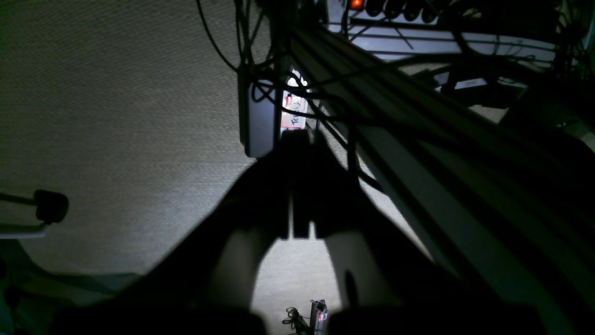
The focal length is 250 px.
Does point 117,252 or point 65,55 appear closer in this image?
point 65,55

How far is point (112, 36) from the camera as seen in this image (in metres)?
0.474

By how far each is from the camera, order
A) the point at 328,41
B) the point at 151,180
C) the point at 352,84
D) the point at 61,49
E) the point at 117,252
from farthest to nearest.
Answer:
the point at 117,252 → the point at 151,180 → the point at 61,49 → the point at 328,41 → the point at 352,84

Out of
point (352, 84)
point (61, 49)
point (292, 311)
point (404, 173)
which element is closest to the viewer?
point (404, 173)

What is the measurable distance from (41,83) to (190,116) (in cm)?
28.2

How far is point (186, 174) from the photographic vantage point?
67.1cm

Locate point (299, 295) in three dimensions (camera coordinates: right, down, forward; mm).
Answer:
(-12, 545, 1097)

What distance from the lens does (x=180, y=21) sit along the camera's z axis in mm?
480

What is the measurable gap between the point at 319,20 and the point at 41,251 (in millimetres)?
994

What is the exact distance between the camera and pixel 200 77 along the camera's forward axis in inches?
21.26

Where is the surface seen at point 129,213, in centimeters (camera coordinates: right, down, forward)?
(-49.0, 12.3, 71.2)

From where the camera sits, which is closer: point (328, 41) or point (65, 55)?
point (328, 41)

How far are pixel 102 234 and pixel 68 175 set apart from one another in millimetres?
216

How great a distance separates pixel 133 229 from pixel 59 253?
0.245m

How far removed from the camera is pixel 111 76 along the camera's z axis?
1.674 ft

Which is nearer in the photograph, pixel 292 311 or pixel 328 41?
pixel 328 41

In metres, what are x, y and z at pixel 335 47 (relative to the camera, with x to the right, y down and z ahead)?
(0.039, -0.145, 0.298)

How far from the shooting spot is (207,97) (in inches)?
22.30

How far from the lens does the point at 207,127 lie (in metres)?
0.607

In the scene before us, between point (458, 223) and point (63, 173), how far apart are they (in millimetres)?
820

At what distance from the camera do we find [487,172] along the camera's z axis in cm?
11.5

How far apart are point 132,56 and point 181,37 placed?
0.105 metres

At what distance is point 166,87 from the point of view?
54.0 centimetres
